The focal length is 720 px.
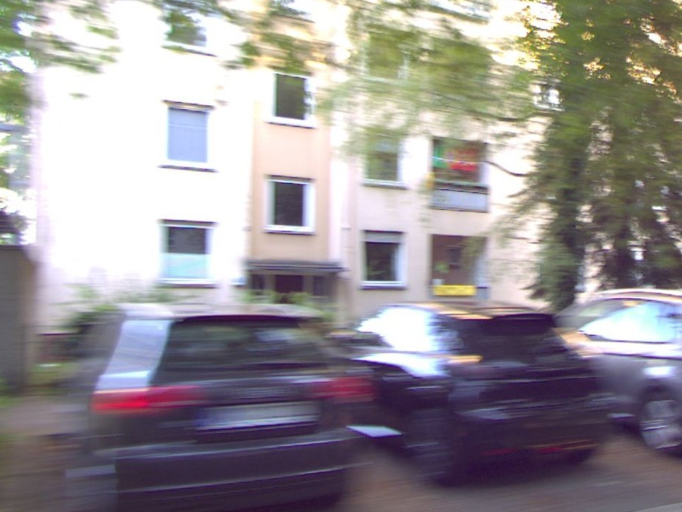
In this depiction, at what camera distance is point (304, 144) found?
66.1 ft

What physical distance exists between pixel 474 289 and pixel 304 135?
6.58 metres

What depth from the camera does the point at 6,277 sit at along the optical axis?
32.1ft

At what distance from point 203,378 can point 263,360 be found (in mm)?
394

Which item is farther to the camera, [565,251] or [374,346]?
[565,251]

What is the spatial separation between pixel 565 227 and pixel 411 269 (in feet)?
22.6

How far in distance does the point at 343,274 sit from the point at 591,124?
10.9 m

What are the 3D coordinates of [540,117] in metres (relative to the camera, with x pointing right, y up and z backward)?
(2.69, 1.81, -9.46)

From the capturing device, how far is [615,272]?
59.5 ft

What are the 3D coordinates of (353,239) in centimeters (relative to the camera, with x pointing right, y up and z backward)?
(38, 43, -2015)

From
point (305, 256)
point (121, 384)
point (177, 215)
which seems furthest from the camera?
point (305, 256)

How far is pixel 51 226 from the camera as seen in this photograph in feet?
58.4

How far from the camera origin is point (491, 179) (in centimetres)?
2179

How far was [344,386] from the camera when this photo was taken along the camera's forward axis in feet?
15.8

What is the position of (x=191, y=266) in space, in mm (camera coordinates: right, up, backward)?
(-3608, -264, -18976)

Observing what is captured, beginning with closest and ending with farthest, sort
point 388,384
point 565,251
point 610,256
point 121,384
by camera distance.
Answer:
1. point 121,384
2. point 388,384
3. point 565,251
4. point 610,256

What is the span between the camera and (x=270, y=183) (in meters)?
22.7

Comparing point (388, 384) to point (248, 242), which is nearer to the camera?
point (388, 384)

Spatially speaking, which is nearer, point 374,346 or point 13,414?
point 374,346

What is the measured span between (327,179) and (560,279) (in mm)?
7803

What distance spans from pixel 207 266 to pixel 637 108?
13.6 meters

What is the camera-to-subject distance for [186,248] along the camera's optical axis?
18950mm

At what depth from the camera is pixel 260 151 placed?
19708mm
